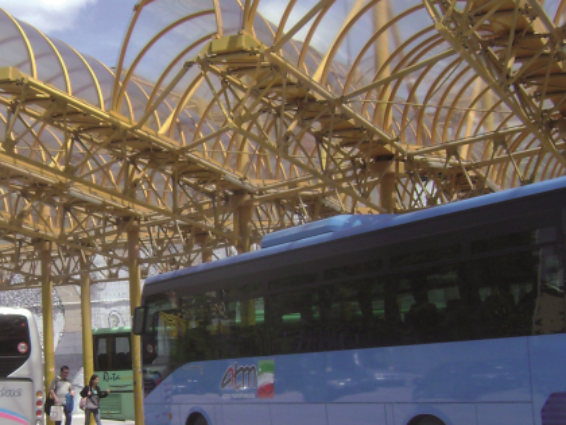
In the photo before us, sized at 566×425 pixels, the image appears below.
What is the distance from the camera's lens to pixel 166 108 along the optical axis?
831 inches

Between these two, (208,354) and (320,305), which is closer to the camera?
(320,305)

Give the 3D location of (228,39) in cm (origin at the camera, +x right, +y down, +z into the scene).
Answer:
(-80, -253, 1569)

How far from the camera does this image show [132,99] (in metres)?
20.7

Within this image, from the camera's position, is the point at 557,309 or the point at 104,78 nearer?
the point at 557,309

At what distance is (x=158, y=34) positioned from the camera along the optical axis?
62.7 feet

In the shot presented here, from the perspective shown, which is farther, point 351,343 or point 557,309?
point 351,343

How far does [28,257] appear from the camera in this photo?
104ft

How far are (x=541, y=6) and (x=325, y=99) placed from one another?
4.55 meters

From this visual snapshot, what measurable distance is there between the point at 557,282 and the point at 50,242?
20920 millimetres

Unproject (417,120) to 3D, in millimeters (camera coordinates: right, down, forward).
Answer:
(2630, -1784, 20758)

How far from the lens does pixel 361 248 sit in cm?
1261

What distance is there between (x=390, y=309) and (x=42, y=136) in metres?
14.7

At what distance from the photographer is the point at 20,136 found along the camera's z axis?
2107 centimetres

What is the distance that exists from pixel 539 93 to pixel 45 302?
17.2m

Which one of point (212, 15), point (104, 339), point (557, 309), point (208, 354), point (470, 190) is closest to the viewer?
point (557, 309)

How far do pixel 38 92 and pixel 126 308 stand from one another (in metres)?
26.2

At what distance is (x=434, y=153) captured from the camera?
2104 centimetres

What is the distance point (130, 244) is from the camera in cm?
2489

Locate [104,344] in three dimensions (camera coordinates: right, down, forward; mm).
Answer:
(-7040, 5205, 41010)

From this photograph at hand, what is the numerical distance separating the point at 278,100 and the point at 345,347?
259 inches

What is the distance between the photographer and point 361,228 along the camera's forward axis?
41.7 ft

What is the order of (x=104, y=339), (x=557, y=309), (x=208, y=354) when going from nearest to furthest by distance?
(x=557, y=309), (x=208, y=354), (x=104, y=339)
